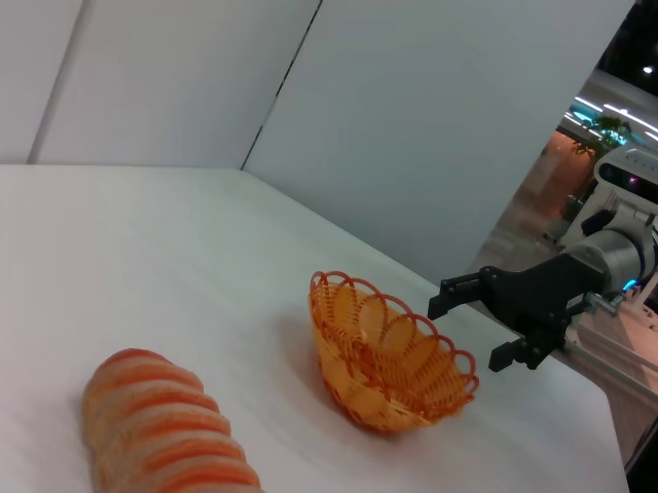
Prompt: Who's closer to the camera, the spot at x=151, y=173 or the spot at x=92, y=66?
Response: the spot at x=92, y=66

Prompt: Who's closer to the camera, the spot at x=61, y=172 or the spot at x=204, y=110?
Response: the spot at x=61, y=172

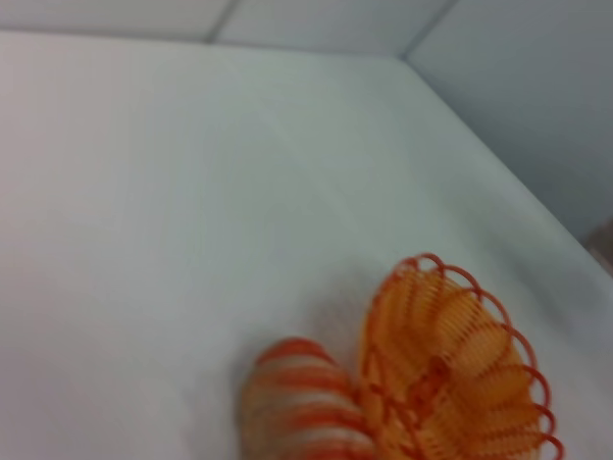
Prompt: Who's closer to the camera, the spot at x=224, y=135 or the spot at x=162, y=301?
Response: the spot at x=162, y=301

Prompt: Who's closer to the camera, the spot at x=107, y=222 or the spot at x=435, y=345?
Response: the spot at x=107, y=222

